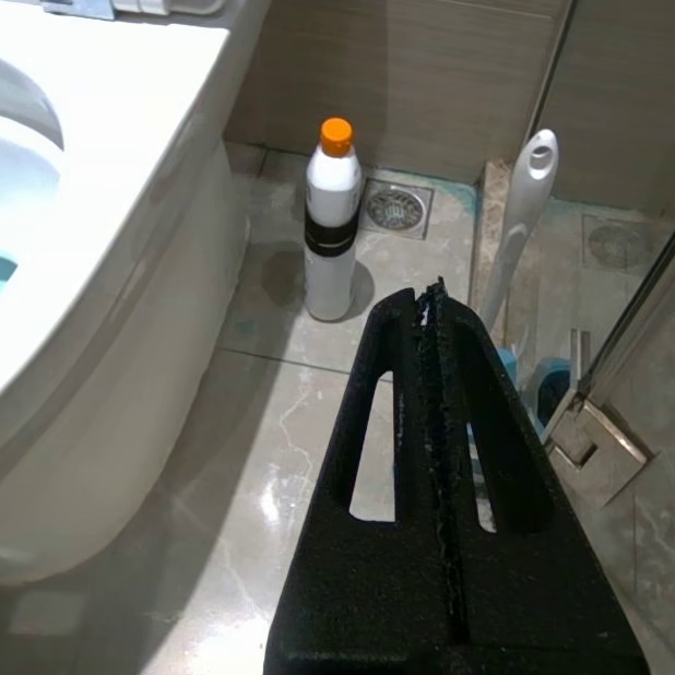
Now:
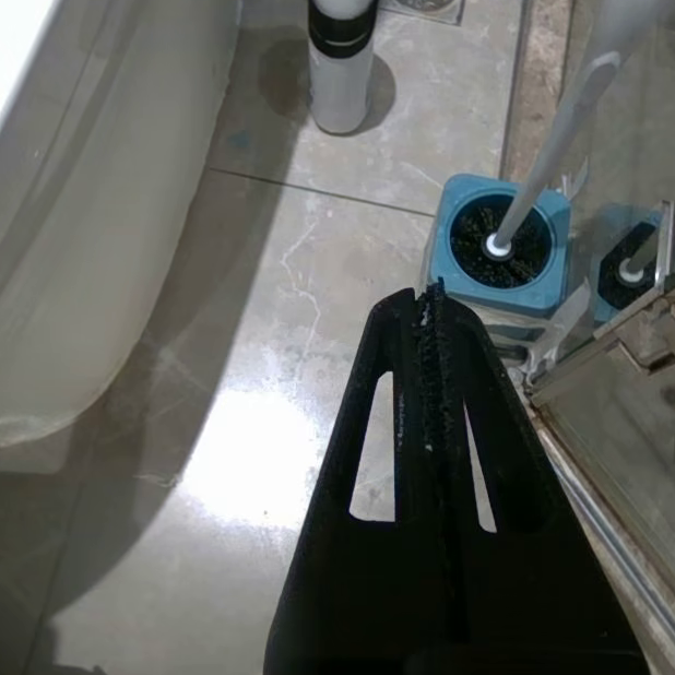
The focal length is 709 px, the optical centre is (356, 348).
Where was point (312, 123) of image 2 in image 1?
[306, 313]
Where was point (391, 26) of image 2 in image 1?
[370, 241]
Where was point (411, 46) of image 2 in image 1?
[386, 255]
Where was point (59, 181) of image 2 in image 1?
[121, 322]
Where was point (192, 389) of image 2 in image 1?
[197, 532]
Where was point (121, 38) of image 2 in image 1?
[173, 227]
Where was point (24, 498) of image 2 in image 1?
[34, 636]
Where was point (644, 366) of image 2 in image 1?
[575, 461]
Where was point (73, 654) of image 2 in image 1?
out of view
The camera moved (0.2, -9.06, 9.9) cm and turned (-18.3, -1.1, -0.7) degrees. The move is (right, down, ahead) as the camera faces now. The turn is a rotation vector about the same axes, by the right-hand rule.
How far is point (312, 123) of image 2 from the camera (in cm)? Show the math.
Same point in image 1: (306, 313)
Lens distortion: small
With the camera's turn undone = (306, 313) rotated by (18.3, 1.1, 0.7) degrees = (319, 74)
Disparity in y = 74 − 123 = -49 px
Pixels from centre = 74 − 348 = -274 px
Depth = (focal length × move down − pixels from centre × move ahead) / disparity = (709 × (-9.06) − (-274) × 9.9) / (-49) = (-6423.54 − (-2712.6)) / (-49) = -3710.94 / (-49) = 75.7 cm
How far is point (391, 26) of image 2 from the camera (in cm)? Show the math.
Same point in image 1: (370, 241)
Lens distortion: small
With the camera's turn undone = (370, 241) rotated by (18.3, 1.1, 0.7) degrees = (389, -11)
Disparity in y = -11 − 26 = -37 px
Pixels from centre = -11 − 348 = -359 px
Depth = (focal length × move down − pixels from centre × move ahead) / disparity = (709 × (-9.06) − (-359) × 9.9) / (-37) = (-6423.54 − (-3554.1)) / (-37) = -2869.44 / (-37) = 77.6 cm
